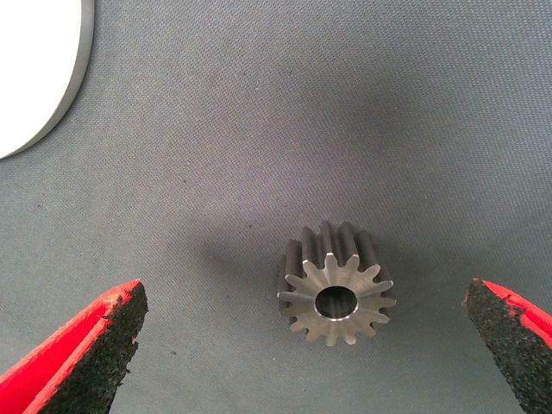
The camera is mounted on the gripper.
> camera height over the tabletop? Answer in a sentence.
The camera is 12.0 centimetres above the tabletop.
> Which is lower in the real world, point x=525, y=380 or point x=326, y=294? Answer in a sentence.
Of point x=525, y=380 and point x=326, y=294, point x=326, y=294 is lower.
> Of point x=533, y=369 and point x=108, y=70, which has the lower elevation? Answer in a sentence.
The one that's lower is point x=108, y=70.
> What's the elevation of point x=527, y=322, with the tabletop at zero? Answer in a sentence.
Point x=527, y=322 is 6.0 centimetres above the tabletop.
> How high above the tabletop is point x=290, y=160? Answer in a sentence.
Point x=290, y=160 is 0.0 centimetres above the tabletop.
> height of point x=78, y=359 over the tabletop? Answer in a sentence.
Measured up from the tabletop, point x=78, y=359 is at 7.5 centimetres.
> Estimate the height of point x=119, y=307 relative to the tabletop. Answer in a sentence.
Measured up from the tabletop, point x=119, y=307 is at 5.8 centimetres.
